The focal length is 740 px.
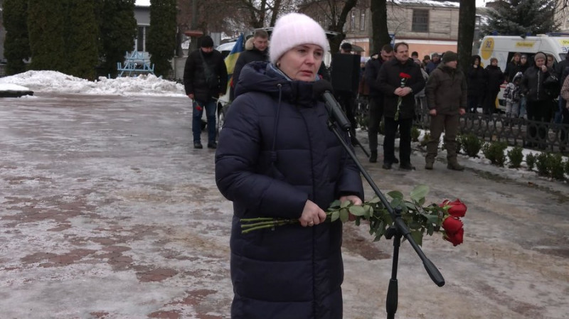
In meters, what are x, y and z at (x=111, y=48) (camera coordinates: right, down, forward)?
(-9.87, -6.33, 42.38)

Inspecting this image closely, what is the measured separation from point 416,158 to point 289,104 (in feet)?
33.4

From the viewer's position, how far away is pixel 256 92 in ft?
10.1

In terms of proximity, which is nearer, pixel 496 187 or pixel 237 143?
pixel 237 143

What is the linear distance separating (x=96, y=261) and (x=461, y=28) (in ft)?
38.5

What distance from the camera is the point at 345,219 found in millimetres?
3002

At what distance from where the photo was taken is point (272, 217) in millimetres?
2984

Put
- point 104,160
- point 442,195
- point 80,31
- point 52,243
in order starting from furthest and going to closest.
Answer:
1. point 80,31
2. point 104,160
3. point 442,195
4. point 52,243

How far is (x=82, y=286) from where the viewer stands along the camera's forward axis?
5.37 meters

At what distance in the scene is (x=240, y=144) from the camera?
295cm

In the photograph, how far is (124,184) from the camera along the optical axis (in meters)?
9.45

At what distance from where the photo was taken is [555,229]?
7789 mm

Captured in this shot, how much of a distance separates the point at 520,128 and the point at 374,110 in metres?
3.28

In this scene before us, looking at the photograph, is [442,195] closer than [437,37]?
Yes

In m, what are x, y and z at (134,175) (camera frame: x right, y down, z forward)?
(-2.04, 0.22, 10.09)

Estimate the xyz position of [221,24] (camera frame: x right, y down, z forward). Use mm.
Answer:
(-4608, -9893, 54406)

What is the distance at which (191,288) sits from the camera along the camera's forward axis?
17.7ft

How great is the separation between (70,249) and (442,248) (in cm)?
332

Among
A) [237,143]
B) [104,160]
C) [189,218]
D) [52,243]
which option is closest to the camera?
[237,143]

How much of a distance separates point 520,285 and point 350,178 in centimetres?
318

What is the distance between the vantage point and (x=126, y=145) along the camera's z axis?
529 inches

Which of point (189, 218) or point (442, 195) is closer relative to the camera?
point (189, 218)

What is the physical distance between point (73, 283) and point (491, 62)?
1725 centimetres
